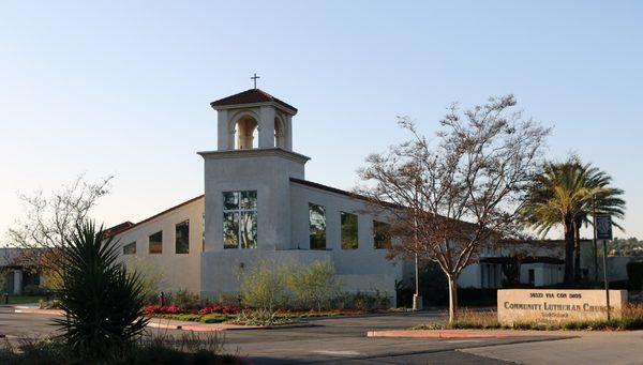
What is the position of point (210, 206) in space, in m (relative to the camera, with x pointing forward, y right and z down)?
(47.66, -6.44, 1.37)

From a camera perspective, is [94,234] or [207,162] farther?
[207,162]

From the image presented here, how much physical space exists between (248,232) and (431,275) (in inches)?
423

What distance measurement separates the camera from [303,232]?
158ft

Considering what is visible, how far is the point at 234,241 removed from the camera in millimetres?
47062

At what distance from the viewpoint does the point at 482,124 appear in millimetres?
28672

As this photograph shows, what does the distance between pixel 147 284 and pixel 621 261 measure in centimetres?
4710

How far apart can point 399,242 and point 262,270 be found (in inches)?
389

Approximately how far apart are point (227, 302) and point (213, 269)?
2.62 m

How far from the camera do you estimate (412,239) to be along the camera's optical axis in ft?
97.3

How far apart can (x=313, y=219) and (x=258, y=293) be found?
10515mm

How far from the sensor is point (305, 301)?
4216 cm

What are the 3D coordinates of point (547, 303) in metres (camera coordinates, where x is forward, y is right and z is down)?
(25.45, 6.99, 3.75)

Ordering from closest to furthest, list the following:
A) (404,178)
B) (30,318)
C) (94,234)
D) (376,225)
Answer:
(94,234) → (404,178) → (30,318) → (376,225)

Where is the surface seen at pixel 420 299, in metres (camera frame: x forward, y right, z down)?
(43.84, 5.29, 6.24)

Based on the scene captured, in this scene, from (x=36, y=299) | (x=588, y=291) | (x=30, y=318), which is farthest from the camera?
(x=36, y=299)

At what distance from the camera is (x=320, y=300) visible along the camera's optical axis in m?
42.2

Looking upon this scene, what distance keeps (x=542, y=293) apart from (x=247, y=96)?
26.1m

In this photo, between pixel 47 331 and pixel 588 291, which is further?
pixel 47 331

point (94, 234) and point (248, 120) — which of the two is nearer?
point (94, 234)

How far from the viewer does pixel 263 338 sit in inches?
1058

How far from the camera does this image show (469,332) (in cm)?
2475

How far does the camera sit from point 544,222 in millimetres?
54094
